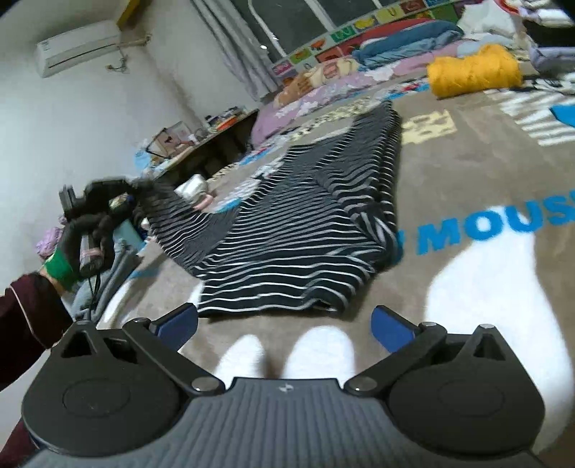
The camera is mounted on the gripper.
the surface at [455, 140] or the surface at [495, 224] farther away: surface at [455, 140]
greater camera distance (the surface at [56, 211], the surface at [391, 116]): surface at [56, 211]
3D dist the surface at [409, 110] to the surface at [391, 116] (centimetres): 12
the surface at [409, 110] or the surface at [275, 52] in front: surface at [409, 110]
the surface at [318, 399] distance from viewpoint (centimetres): 5
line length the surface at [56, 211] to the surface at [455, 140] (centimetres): 209
